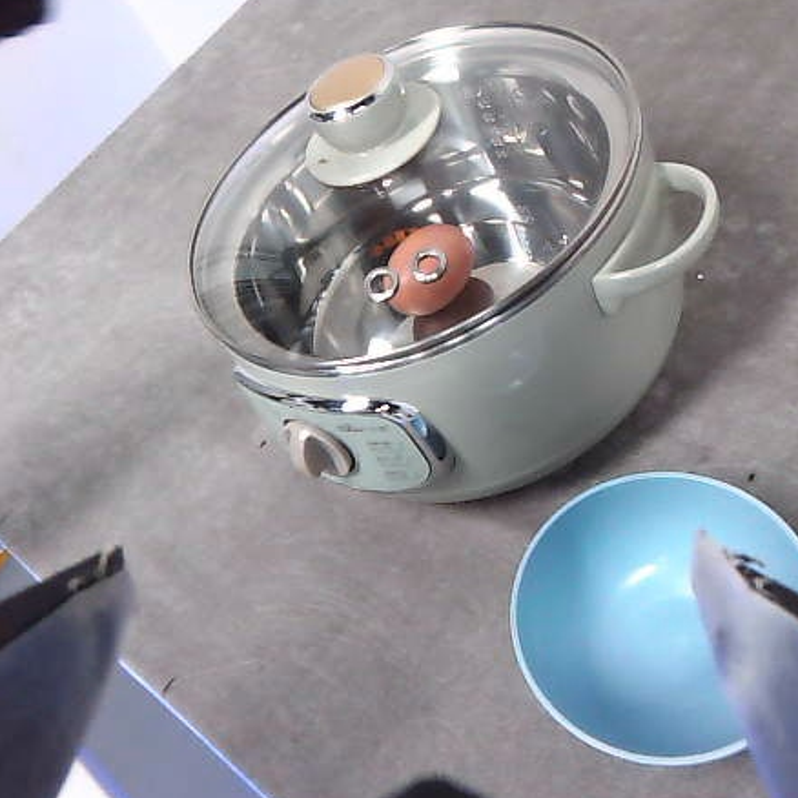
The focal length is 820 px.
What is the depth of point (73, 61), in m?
1.411
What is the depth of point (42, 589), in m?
0.109
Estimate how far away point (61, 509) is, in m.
0.574
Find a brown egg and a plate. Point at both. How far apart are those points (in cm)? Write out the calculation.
Brown egg: pixel (434, 263), depth ≈ 44.2 cm
Plate: pixel (665, 613), depth ≈ 36.6 cm
Gap in the image plane ≈ 19.8 cm
Depth gap = 44.2 - 36.6 = 7.6 cm
Straight-line distance = √(gap in the image plane² + depth gap²) = √(19.8² + 7.6²) = 21.2 cm
